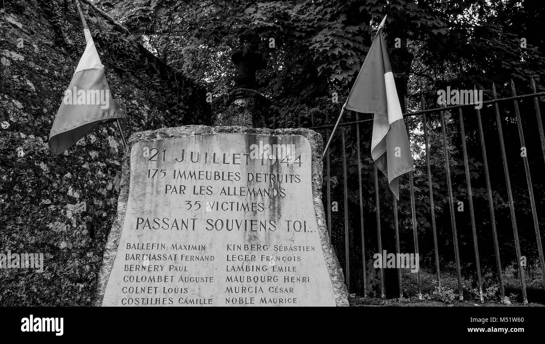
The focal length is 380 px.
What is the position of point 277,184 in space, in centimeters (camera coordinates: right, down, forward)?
(5, 12, 363)

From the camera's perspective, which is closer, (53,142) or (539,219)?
(53,142)

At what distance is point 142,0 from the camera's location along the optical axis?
6.05 m

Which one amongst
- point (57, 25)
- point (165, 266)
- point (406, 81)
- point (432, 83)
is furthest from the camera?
point (432, 83)

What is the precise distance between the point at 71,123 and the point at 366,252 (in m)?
5.13

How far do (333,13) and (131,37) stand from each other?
3.05 m

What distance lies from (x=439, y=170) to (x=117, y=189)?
5.20 m

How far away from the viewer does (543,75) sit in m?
6.48

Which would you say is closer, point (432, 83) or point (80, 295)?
point (80, 295)

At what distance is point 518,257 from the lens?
349 cm

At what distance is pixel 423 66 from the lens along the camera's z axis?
9750 millimetres

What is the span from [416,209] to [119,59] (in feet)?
16.7

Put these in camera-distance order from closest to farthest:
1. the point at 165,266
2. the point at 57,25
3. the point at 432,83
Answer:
1. the point at 165,266
2. the point at 57,25
3. the point at 432,83

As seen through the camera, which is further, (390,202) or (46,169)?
(390,202)

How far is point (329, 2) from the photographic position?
19.9 ft

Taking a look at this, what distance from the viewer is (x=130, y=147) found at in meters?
3.59

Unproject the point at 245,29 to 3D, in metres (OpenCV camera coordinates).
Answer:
(-0.40, -2.14, 5.75)

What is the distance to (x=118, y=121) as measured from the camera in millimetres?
3740

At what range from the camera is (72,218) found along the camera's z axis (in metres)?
3.83

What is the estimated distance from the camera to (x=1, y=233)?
331cm

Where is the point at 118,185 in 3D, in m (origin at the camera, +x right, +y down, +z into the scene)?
(-1.77, 0.16, 4.39)

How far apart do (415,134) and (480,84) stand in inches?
99.5

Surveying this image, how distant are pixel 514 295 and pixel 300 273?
17.9 ft
